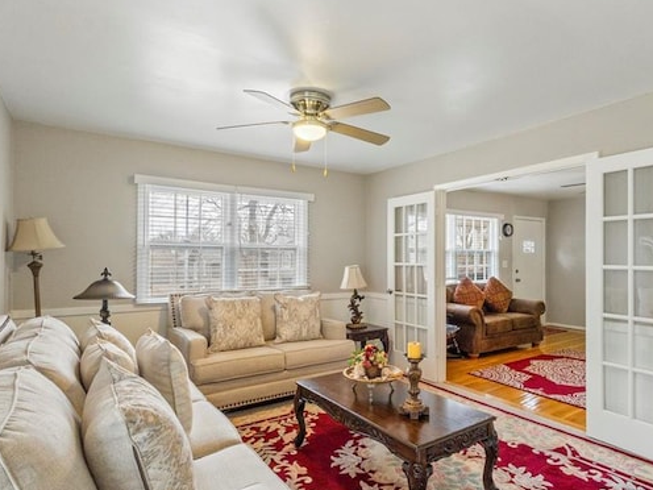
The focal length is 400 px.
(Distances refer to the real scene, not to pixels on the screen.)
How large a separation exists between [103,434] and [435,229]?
144 inches

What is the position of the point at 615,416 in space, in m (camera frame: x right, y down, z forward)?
(2.05, 1.22, 2.63)

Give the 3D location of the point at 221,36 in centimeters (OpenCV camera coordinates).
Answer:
(-53, -108, 214)

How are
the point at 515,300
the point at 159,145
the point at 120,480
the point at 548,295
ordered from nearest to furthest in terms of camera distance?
the point at 120,480
the point at 159,145
the point at 515,300
the point at 548,295

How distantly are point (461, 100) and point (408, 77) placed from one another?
0.57 m

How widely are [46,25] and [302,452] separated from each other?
9.34ft

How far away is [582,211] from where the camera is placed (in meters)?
6.86

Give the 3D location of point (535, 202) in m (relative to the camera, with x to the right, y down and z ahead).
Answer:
(4.00, -0.81, 7.30)

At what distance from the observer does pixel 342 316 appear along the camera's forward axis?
5.16 meters

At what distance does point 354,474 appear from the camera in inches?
94.6

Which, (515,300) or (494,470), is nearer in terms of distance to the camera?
(494,470)

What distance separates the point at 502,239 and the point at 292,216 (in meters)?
4.06

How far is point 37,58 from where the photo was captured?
2.50 meters

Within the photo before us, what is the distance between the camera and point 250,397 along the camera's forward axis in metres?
3.43

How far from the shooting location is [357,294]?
4.84 meters

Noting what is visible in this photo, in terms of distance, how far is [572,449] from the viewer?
8.50 feet

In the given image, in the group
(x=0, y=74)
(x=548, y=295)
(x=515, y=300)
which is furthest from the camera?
(x=548, y=295)

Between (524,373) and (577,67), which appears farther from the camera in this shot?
(524,373)

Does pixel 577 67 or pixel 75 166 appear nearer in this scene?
pixel 577 67

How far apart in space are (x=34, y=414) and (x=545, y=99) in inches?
127

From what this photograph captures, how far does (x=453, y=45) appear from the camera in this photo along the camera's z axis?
83.8 inches

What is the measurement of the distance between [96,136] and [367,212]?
3.12 m

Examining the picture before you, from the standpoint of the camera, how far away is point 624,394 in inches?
103
